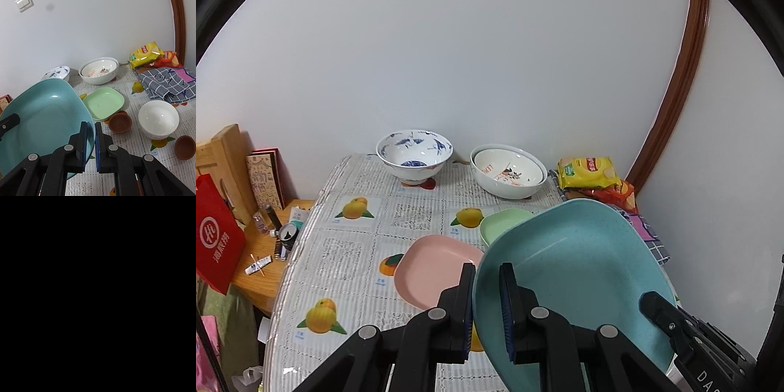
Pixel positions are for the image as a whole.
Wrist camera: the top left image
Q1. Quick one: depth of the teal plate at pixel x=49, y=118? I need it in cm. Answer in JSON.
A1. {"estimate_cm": 15.3}

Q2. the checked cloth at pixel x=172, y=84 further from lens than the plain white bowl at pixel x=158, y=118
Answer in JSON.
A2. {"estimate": true}

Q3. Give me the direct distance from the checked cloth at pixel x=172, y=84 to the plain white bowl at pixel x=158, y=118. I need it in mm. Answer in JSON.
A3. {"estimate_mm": 171}

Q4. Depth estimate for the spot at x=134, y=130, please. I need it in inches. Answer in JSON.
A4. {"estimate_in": 13.2}

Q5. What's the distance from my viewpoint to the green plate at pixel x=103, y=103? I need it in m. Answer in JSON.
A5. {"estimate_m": 0.445}

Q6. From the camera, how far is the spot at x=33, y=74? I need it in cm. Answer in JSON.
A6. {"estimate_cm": 64.5}

